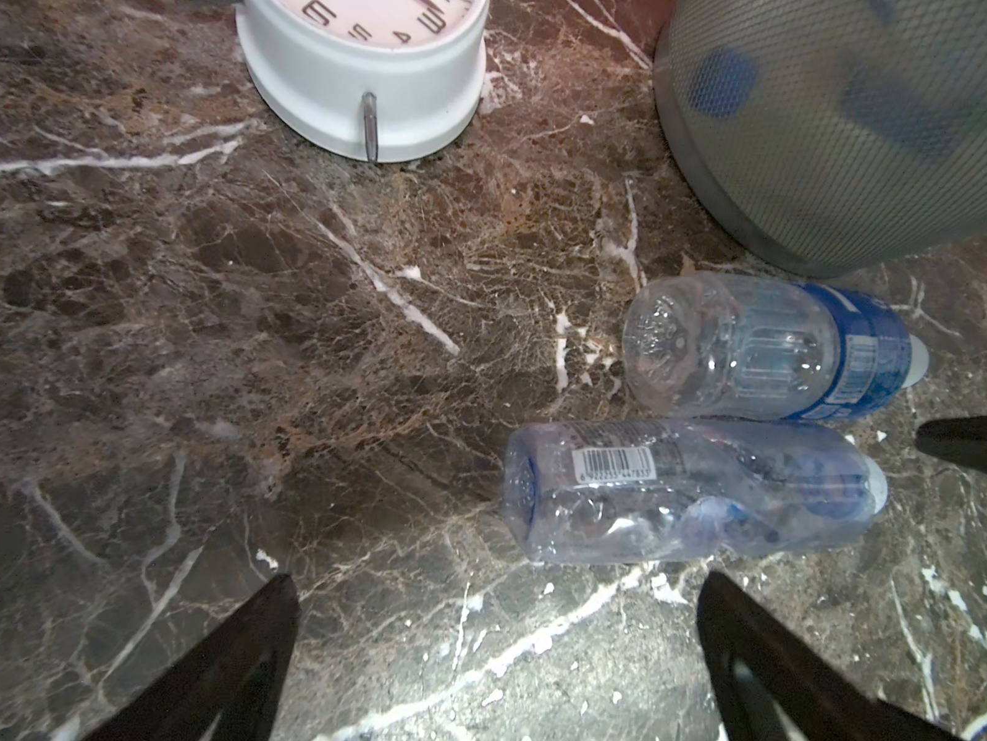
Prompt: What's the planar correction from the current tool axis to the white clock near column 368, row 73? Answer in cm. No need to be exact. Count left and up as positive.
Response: [5, 11]

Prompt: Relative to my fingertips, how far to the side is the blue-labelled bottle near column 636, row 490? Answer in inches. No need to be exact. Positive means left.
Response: -2

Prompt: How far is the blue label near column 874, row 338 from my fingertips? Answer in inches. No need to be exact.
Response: 8

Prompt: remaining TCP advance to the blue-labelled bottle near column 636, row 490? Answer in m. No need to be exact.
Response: 0.05

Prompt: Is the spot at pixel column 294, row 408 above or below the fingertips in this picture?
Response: above

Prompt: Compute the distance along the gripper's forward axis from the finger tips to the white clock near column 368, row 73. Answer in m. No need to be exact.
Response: 0.13

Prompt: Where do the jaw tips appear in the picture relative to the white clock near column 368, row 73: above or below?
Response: below

